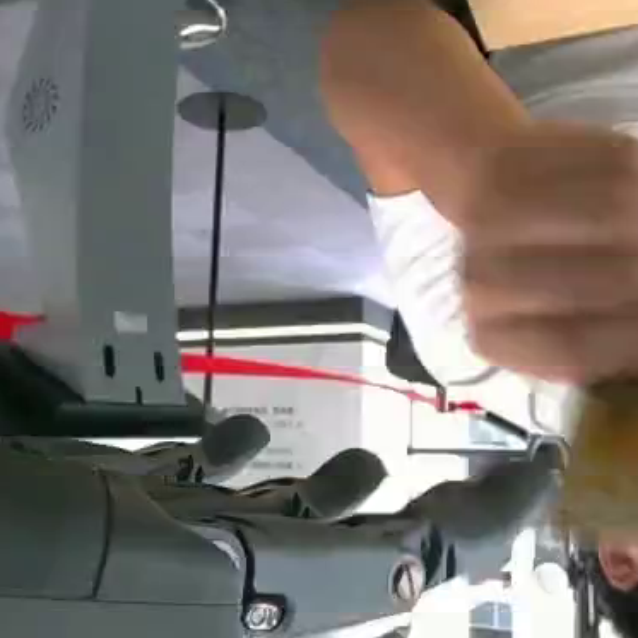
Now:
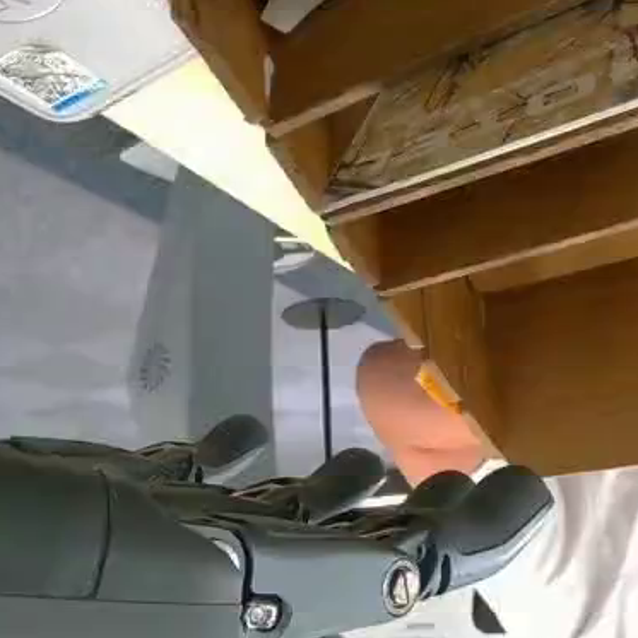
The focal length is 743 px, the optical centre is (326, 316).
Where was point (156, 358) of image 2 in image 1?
[42, 93]
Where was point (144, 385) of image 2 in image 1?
[27, 126]
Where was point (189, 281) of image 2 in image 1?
[87, 8]
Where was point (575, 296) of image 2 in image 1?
out of view
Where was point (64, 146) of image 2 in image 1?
out of view
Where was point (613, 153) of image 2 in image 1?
out of view
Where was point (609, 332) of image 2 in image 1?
out of view
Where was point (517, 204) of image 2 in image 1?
out of view
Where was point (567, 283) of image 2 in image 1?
out of view
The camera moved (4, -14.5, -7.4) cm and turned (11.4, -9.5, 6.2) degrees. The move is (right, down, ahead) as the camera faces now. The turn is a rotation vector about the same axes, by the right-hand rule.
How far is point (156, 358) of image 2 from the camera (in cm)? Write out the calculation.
Same point in image 1: (42, 93)
Lens distortion: small
Without the rotation = (42, 93) rotated by (-11.4, 9.5, -6.2) degrees = (170, 276)
Disparity in y = 276 − 358 = -82 px
Pixels from centre = 276 − 316 = -40 px
Depth = (focal length × move down − pixels from centre × move ahead) / disparity = (743 × (-14.5) − (-40) × (-7.4)) / (-82) = (-10773.5 − 296) / (-82) = -11069.5 / (-82) = 135.0 cm
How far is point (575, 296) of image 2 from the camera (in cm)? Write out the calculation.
Same point in image 1: out of view, so can't triangulate
Estimated depth ≈ 23.6 cm
